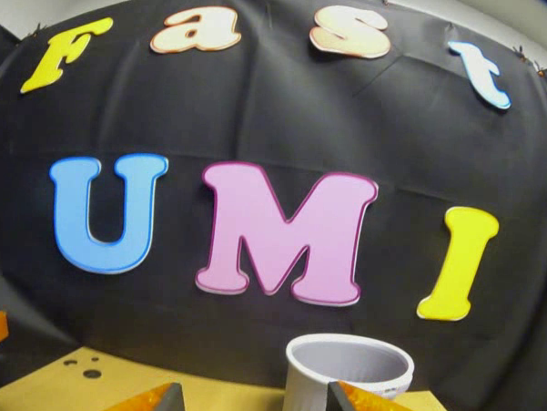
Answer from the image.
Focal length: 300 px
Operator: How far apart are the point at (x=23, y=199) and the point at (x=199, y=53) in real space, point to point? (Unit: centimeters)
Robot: 67 cm
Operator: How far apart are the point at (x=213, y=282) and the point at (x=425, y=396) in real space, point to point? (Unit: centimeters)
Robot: 68 cm
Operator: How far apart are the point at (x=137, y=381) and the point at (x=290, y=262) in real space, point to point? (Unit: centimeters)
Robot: 53 cm
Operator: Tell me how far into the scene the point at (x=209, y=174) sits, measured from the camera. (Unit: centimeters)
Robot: 61 cm
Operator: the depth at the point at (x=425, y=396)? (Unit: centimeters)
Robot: 55 cm
